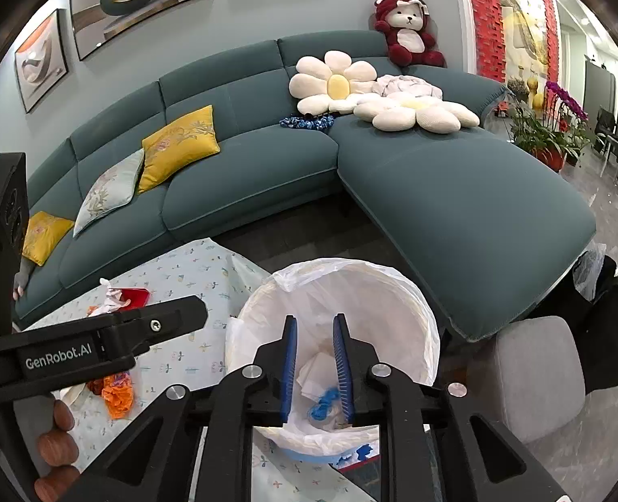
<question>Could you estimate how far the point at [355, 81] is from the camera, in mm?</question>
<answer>Roughly 1132 mm.</answer>
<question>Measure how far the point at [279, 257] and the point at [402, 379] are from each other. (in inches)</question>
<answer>About 39.2 in.</answer>
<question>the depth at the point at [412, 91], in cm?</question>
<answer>I'd say 102.0 cm.</answer>
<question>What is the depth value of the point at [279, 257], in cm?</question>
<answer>Its depth is about 105.3 cm.</answer>
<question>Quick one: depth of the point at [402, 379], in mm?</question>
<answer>About 69 mm from the camera.</answer>
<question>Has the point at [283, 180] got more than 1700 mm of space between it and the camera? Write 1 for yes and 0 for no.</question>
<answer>0</answer>
